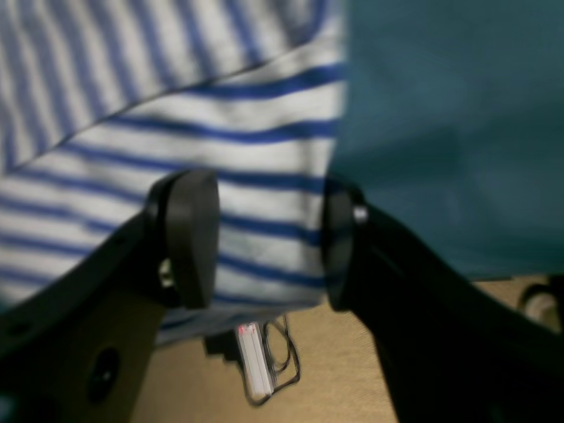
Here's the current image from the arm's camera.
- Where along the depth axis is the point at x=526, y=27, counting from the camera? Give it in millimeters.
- 96 millimeters
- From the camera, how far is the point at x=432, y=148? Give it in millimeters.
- 107 millimeters
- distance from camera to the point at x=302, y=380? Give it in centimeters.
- 90.8 centimeters
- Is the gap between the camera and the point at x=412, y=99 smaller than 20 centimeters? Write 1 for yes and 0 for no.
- 1
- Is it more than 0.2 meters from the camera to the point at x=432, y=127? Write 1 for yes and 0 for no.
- 0
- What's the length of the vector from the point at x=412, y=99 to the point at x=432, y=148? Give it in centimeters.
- 1.7 centimeters
